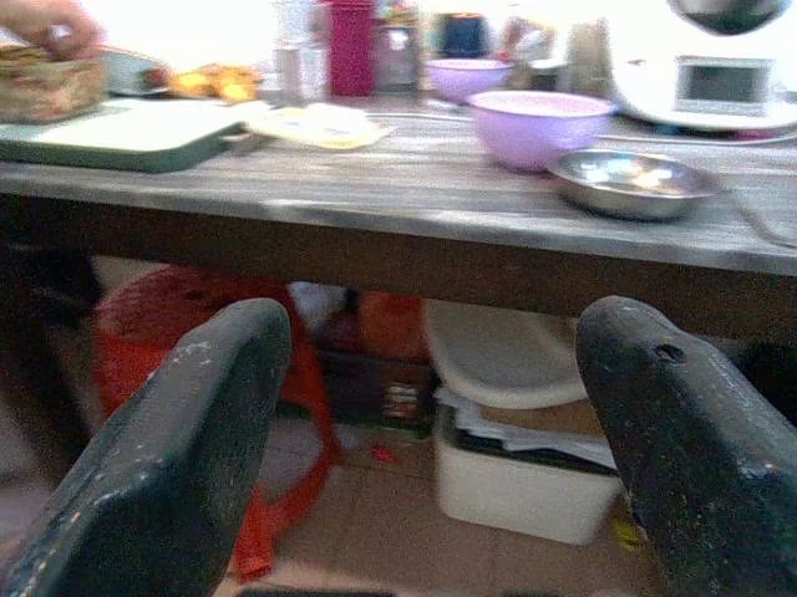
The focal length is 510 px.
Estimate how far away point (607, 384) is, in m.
0.090
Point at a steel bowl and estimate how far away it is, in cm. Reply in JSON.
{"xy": [613, 195], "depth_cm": 38.0}
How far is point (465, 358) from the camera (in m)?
0.867
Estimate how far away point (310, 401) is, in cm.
87.7
